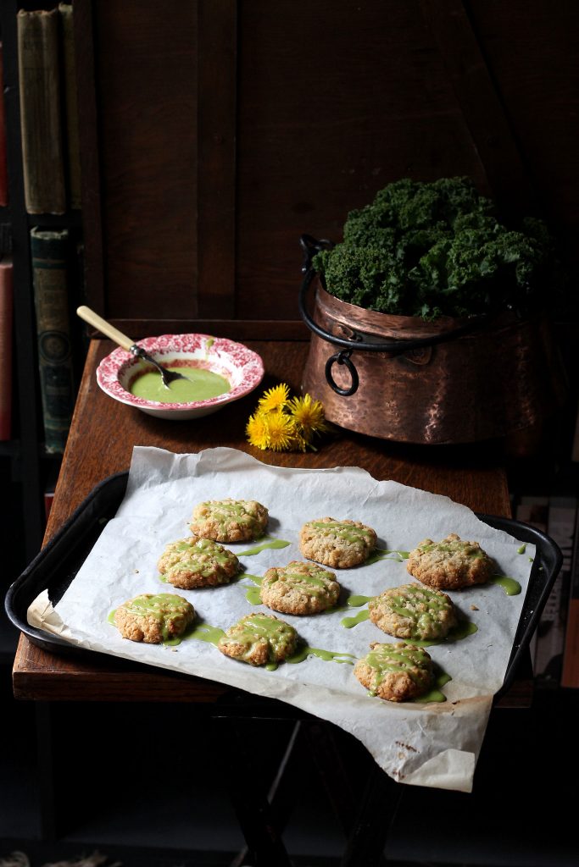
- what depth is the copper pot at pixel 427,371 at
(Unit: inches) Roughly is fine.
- Its depth is about 50 in.
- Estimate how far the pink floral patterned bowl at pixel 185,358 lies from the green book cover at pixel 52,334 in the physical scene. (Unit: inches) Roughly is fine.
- The distance is about 7 in.
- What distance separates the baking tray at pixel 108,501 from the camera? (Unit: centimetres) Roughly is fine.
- About 126 cm.
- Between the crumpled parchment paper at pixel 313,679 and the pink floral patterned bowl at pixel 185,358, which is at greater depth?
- The pink floral patterned bowl is deeper.
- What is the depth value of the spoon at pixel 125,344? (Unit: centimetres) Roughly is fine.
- Close to 142 cm.
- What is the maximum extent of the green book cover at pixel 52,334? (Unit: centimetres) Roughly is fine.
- Looks like 22 cm.
